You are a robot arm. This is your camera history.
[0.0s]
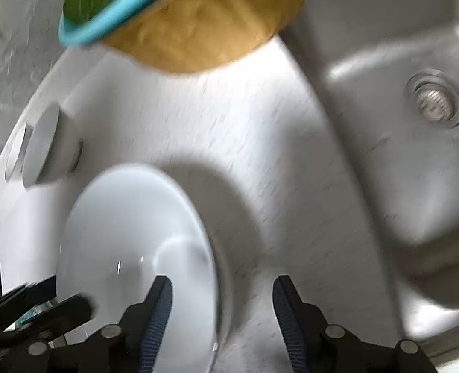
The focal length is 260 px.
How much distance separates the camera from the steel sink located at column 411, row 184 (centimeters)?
33.1 cm
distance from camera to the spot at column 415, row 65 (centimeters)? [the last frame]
35.0 cm
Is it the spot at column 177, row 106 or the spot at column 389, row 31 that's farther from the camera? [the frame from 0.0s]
The spot at column 389, row 31
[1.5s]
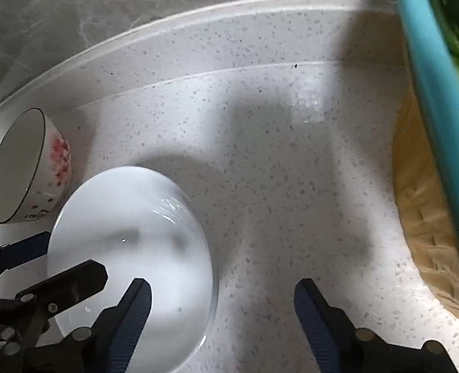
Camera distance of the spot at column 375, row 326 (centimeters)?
13.9 cm
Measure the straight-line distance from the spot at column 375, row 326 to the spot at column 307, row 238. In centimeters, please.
8.1 cm
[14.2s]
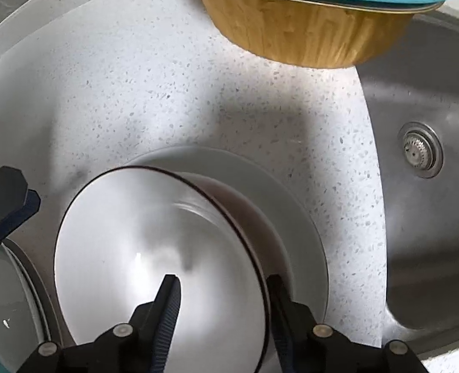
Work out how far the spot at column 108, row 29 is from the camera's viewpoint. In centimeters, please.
26.2 cm
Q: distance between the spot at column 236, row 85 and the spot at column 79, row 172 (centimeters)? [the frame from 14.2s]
16.5 cm
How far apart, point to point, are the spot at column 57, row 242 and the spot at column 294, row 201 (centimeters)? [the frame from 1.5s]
16.7 cm
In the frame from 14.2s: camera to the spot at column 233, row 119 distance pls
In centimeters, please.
20.7 cm
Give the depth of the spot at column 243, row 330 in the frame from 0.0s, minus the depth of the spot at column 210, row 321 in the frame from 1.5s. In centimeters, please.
4.5 cm
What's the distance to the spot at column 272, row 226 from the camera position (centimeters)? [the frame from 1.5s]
17.7 cm
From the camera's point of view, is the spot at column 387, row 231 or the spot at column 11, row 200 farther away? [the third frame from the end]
The spot at column 11, row 200
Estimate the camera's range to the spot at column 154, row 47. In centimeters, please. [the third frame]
23.9 cm
